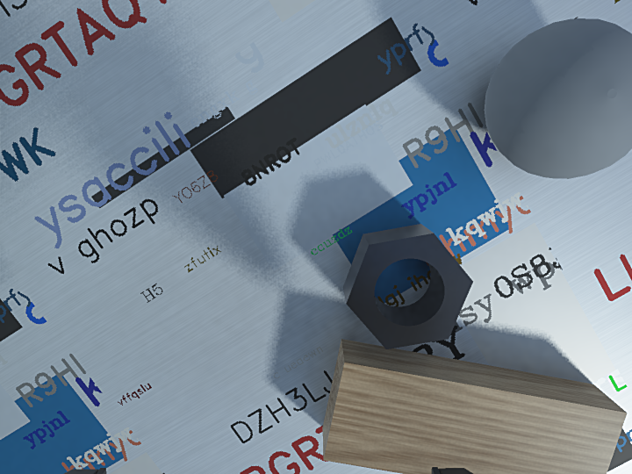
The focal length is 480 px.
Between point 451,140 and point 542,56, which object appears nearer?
point 542,56

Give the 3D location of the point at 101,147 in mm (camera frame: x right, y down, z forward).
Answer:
(-66, -27, 146)

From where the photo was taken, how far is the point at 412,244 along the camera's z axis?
13.4cm

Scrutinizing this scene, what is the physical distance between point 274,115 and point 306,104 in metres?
0.010

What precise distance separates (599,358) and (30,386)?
0.629ft

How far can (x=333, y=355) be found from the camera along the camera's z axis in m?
0.159

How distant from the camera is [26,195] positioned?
149 millimetres

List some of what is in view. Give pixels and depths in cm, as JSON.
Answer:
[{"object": "block", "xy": [463, 416], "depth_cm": 14.4}, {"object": "ball", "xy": [563, 99], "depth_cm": 10.7}, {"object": "nut", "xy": [420, 314], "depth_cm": 14.5}]

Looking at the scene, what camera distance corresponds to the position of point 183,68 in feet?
0.466

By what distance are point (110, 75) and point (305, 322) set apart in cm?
9.7

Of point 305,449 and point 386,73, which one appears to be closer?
point 386,73

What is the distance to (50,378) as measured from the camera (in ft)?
0.526

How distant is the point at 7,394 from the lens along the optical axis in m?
0.162

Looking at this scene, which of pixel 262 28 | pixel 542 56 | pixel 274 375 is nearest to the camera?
pixel 542 56

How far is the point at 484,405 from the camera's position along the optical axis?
14.3cm

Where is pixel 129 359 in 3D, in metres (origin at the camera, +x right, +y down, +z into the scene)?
(-0.062, 0.041, 0.159)

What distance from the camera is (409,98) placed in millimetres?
144

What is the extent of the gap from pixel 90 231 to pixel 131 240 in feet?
0.043
